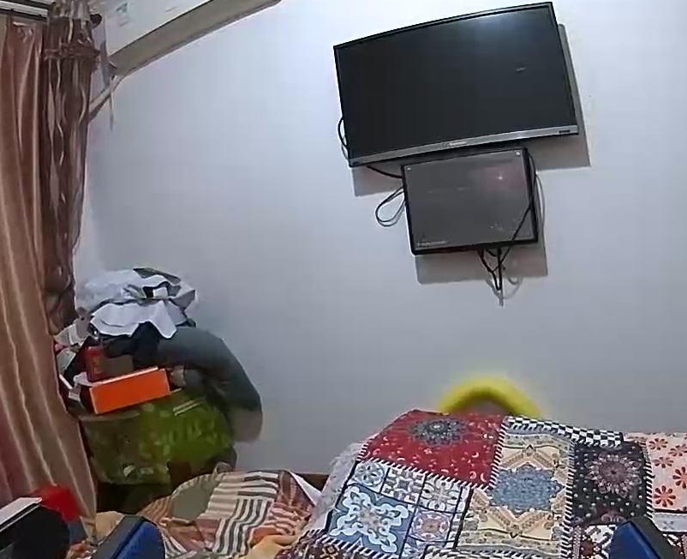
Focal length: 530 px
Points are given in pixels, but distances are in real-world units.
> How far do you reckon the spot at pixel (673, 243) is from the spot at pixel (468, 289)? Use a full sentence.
From the spot at pixel (673, 243) to the spot at pixel (468, 289) it is 0.67 meters.
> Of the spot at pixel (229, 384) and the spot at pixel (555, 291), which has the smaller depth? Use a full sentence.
Between the spot at pixel (229, 384) and the spot at pixel (555, 291), the one that comes first in depth is the spot at pixel (555, 291).
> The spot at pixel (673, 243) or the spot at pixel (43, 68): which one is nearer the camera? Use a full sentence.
Looking at the spot at pixel (673, 243) and the spot at pixel (43, 68), the camera sits closer to the spot at pixel (673, 243).
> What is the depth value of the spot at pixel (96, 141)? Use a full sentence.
In this image, the depth of the spot at pixel (96, 141) is roughly 2.32 meters.
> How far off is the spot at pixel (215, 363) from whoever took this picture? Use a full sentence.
In this image, the depth of the spot at pixel (215, 363) is roughly 1.88 meters.
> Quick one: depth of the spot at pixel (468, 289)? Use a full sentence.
Looking through the camera, the spot at pixel (468, 289) is about 1.66 meters away.
